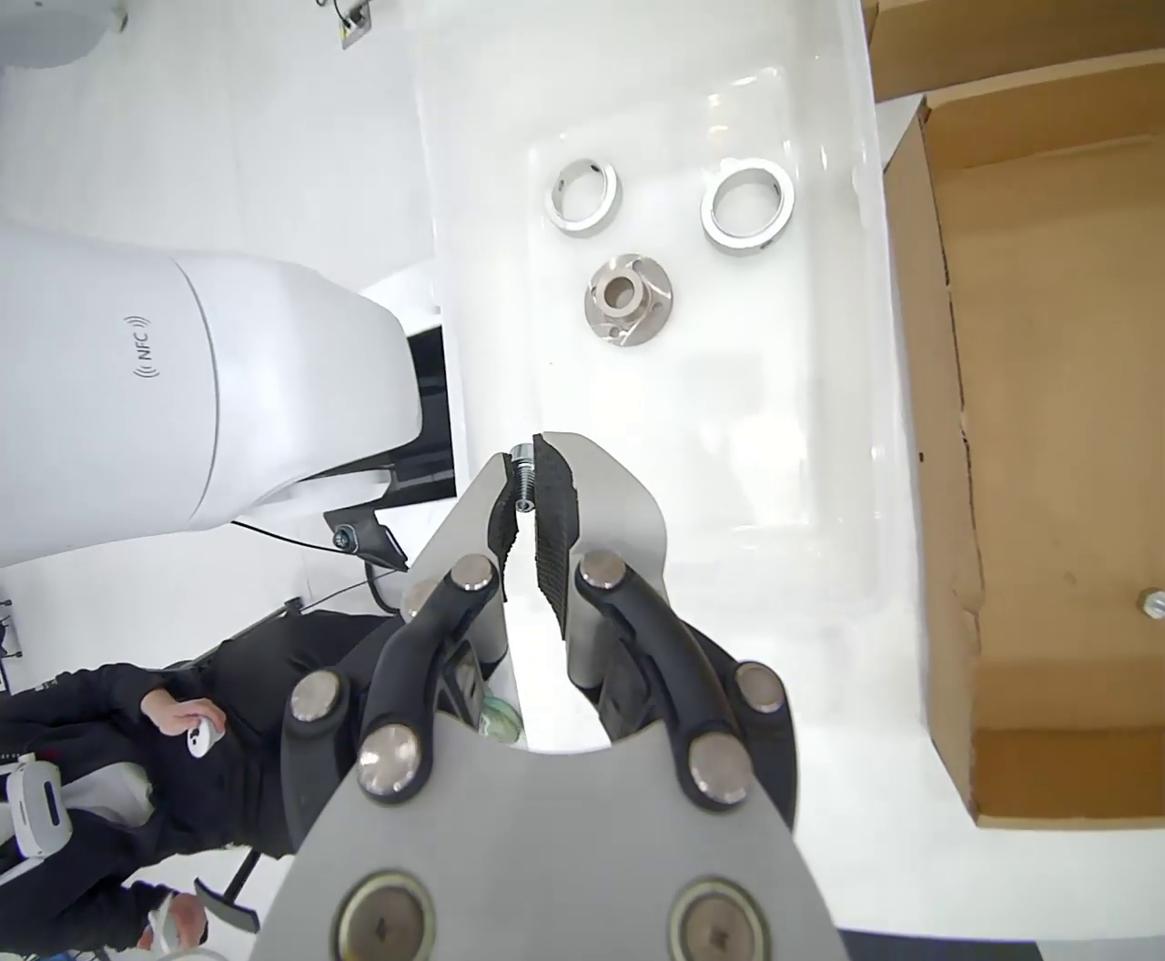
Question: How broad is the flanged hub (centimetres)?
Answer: 5.5cm

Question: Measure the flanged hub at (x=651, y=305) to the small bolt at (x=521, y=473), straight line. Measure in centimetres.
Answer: 17.8cm

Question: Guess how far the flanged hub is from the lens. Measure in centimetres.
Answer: 25.9cm

